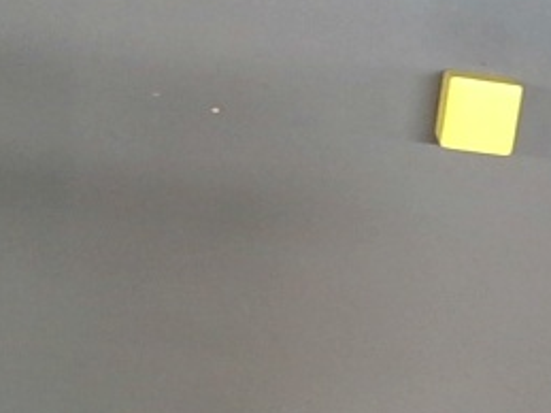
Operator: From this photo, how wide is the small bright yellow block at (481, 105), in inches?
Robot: 2.2 in
